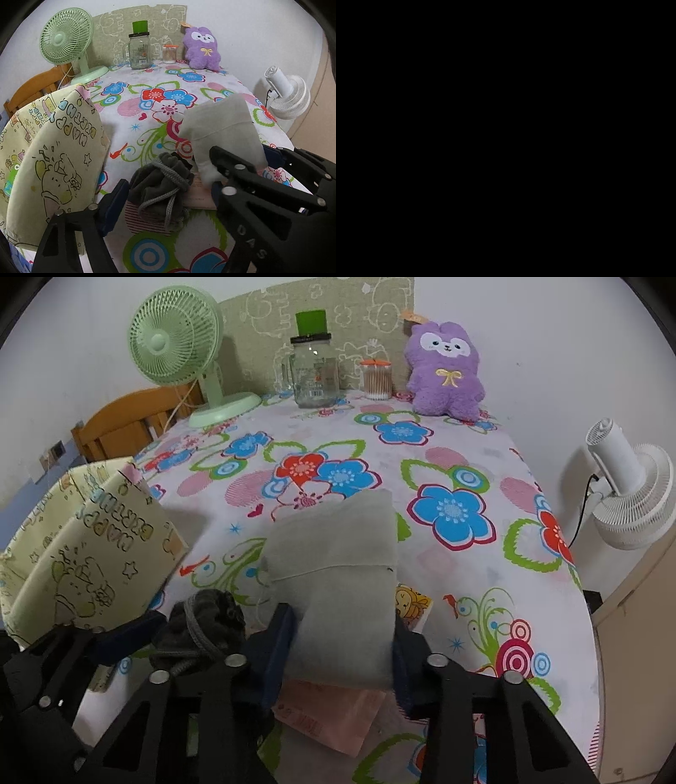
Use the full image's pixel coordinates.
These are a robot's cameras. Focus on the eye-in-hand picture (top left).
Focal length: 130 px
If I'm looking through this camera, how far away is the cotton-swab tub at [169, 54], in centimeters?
40.3 centimeters
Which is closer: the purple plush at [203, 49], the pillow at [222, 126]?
The pillow
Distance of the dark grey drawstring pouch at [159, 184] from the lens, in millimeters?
105 millimeters
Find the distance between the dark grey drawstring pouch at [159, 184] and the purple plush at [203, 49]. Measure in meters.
0.463 meters
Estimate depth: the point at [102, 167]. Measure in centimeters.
15.0 centimeters
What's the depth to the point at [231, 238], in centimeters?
9.6 centimeters
